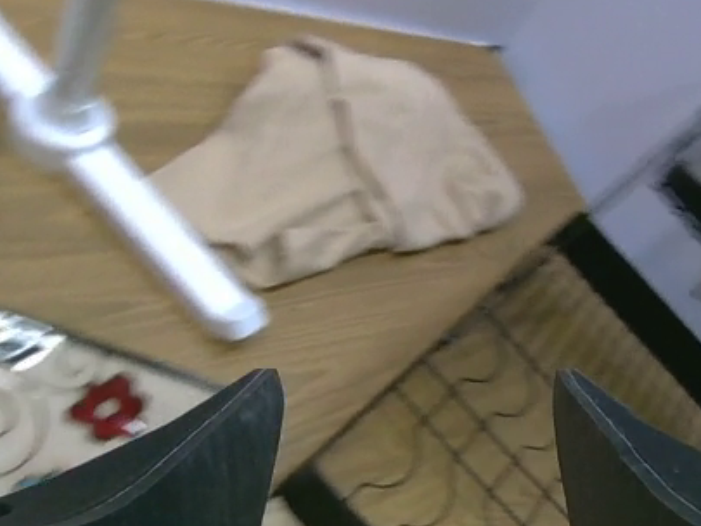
Would turning the camera left swing it toward or away from the square floral plate at (2, 400)?
=> toward
Counting pixel columns from the left edge, does the square floral plate at (2, 400) come after the middle column?
=> no
